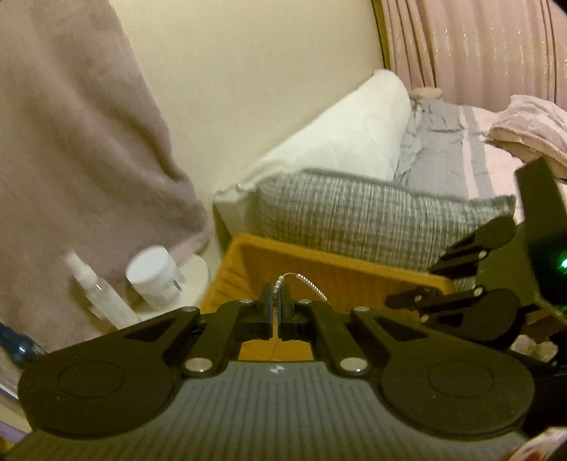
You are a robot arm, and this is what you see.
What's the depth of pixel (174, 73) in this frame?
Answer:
355mm.
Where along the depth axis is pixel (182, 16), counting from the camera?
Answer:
329mm.
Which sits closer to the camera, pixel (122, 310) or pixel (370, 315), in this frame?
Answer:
Pixel (370, 315).
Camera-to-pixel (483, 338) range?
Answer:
119mm.
